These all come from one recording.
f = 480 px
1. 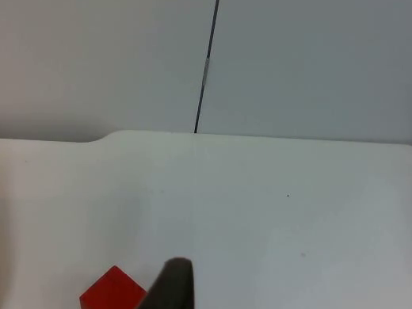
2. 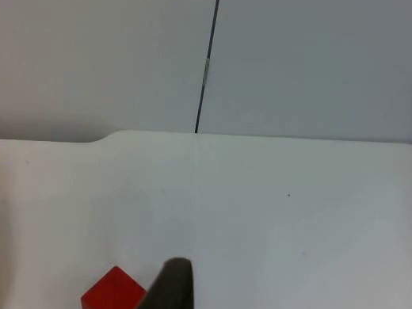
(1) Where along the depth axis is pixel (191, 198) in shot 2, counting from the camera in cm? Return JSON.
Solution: {"estimate_cm": 65.2}
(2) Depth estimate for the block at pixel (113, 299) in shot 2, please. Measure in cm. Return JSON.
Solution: {"estimate_cm": 49.5}
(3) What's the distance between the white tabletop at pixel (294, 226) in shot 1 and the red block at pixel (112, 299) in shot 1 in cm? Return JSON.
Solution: {"estimate_cm": 26.5}
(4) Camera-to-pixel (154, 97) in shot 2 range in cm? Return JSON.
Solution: {"estimate_cm": 67.4}
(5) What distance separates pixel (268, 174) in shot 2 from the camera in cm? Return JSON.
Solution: {"estimate_cm": 69.8}
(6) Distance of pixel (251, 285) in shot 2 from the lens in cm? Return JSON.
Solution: {"estimate_cm": 57.7}
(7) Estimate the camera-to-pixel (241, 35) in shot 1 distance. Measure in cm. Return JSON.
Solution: {"estimate_cm": 60.2}
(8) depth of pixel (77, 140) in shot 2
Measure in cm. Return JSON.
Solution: {"estimate_cm": 73.2}
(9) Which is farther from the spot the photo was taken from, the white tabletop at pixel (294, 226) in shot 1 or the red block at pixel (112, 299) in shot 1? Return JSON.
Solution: {"estimate": "white tabletop"}
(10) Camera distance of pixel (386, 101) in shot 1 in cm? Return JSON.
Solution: {"estimate_cm": 70.9}
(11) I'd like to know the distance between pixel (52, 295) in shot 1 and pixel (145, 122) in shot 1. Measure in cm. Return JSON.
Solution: {"estimate_cm": 27.8}
